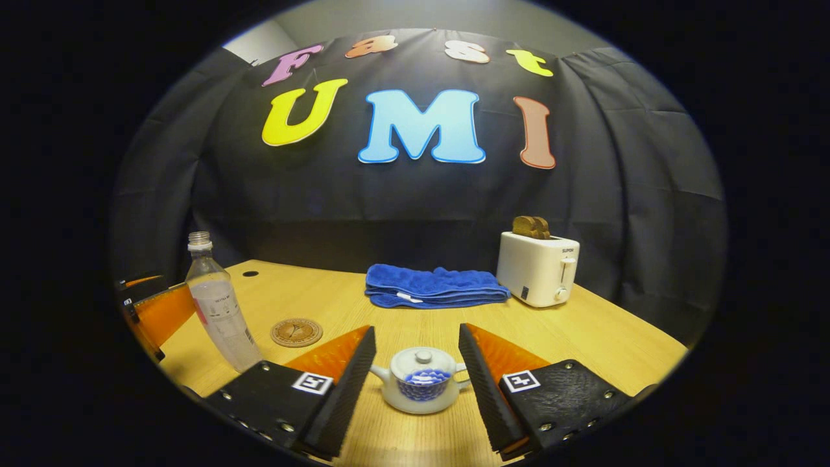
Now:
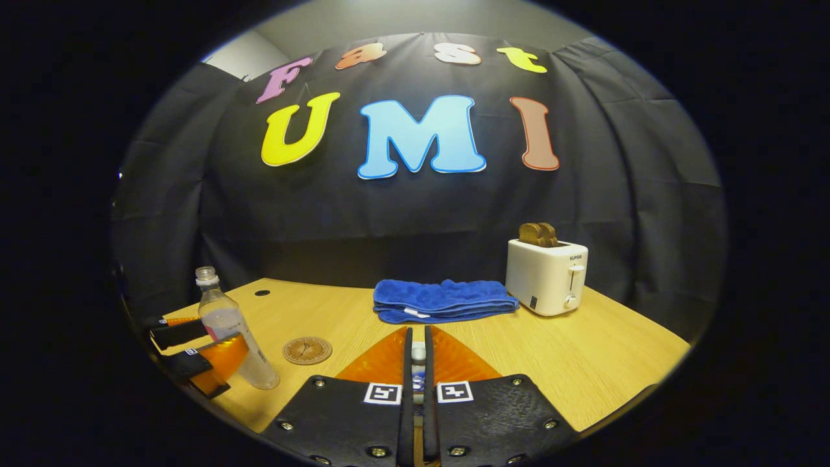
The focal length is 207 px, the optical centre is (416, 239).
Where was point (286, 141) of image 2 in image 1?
[289, 123]
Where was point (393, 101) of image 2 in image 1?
[399, 91]
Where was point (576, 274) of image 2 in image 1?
[567, 266]
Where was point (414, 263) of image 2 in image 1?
[406, 249]
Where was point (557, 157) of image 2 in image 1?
[554, 156]
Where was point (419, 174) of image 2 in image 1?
[419, 161]
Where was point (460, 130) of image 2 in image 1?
[463, 123]
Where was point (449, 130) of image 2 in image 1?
[452, 122]
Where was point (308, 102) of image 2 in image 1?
[315, 87]
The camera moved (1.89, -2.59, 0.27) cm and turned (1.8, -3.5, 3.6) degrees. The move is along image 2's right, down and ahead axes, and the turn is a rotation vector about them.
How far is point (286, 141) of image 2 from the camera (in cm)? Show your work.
In image 1: (289, 123)
Lens distortion: too large to triangulate
Depth by eye ≈ 56.6 cm
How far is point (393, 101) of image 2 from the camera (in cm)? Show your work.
In image 1: (399, 91)
Lens distortion: too large to triangulate
Depth by eye ≈ 56.7 cm
